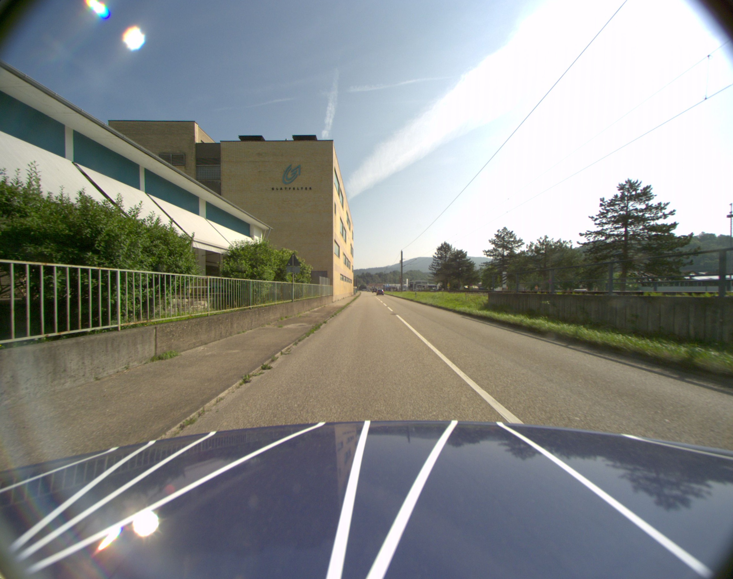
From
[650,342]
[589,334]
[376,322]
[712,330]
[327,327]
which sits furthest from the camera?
[376,322]

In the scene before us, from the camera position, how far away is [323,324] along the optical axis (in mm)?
11994

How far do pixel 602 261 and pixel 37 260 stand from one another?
3898cm

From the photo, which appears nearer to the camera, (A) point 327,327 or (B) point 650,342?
(B) point 650,342

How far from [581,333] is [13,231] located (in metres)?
12.9

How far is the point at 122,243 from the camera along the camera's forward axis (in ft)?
17.4

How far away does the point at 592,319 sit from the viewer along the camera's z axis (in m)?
8.04

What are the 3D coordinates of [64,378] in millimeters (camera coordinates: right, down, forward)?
(-4275, 1213, 3629)

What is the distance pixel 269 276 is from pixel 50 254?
857 centimetres

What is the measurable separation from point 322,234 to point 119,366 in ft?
85.5

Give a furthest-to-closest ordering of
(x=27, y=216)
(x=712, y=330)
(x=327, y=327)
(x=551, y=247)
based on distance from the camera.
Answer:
(x=551, y=247) → (x=327, y=327) → (x=712, y=330) → (x=27, y=216)

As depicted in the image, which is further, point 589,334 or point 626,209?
point 626,209

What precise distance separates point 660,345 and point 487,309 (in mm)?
8821

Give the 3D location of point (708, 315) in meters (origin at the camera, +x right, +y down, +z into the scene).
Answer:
(7.04, 0.47, 5.31)

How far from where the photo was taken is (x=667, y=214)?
23722 mm

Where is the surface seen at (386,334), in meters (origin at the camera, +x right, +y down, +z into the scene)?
(0.70, 1.58, 9.56)

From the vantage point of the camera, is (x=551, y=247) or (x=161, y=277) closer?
(x=161, y=277)

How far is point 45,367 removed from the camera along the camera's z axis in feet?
11.2

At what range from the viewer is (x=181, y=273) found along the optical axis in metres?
7.28

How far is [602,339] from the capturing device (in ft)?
22.2

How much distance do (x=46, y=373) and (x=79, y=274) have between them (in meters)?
2.28

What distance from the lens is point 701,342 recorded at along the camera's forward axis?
5.40m

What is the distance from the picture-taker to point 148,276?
6.15 meters
